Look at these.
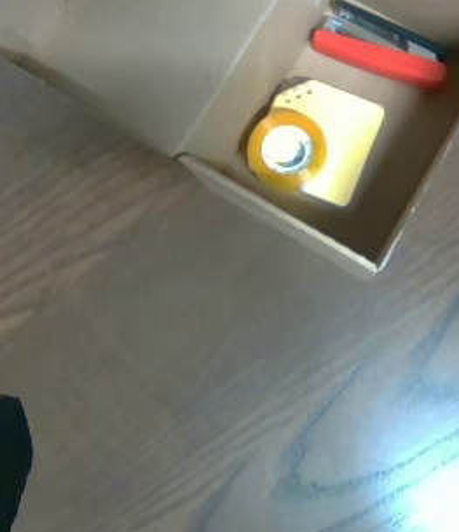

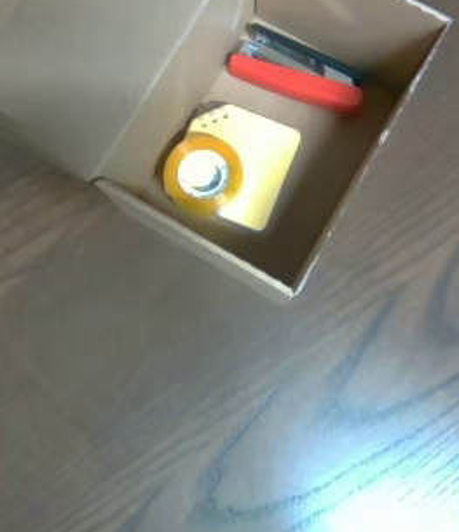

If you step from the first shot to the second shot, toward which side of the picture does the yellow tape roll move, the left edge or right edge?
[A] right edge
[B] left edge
[B]
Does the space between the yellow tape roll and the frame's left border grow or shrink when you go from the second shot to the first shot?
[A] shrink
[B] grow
[B]
